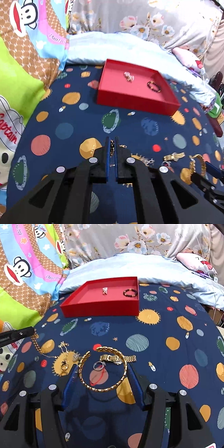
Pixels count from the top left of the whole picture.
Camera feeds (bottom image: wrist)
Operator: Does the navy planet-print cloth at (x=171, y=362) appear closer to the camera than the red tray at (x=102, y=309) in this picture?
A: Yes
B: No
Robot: A
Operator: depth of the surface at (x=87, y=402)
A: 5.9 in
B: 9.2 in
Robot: A
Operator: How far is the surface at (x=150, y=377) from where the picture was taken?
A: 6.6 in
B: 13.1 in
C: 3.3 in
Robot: A
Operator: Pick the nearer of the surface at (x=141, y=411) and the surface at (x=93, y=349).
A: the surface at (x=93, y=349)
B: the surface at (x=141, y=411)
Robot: B
